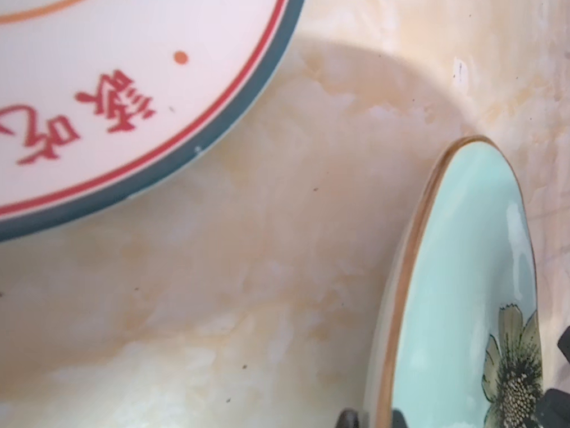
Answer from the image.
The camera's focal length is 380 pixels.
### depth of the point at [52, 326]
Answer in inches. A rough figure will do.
The point at [52, 326] sits 4 in from the camera.

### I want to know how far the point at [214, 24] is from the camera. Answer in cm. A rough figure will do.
From the viewpoint of this photo, the point at [214, 24] is 11 cm away.

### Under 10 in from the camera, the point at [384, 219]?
Yes

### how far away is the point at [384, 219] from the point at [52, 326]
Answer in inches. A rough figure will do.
The point at [52, 326] and the point at [384, 219] sit about 4 in from each other.

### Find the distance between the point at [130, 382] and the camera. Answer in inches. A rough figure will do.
The point at [130, 382] appears at a camera distance of 5 in.

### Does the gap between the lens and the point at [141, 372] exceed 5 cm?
Yes

